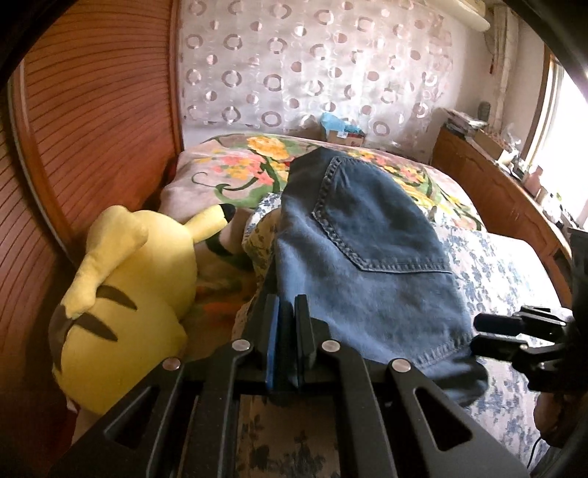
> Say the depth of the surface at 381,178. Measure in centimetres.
About 21.9 centimetres from the camera.
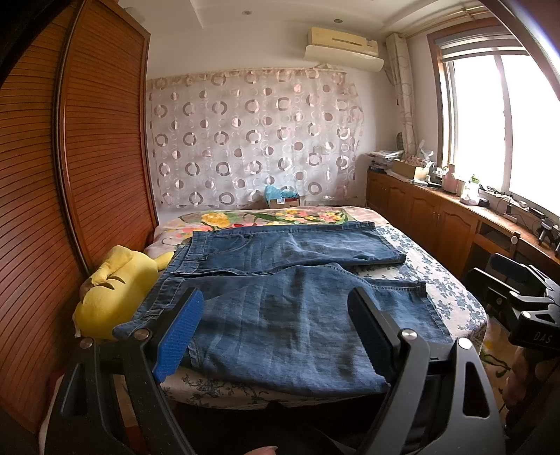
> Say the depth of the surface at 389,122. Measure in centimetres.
About 200.7 centimetres from the camera.
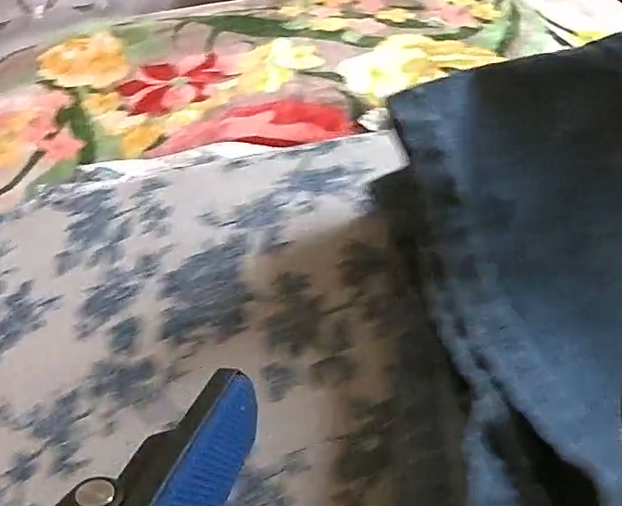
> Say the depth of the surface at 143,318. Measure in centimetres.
About 27.1 centimetres from the camera.
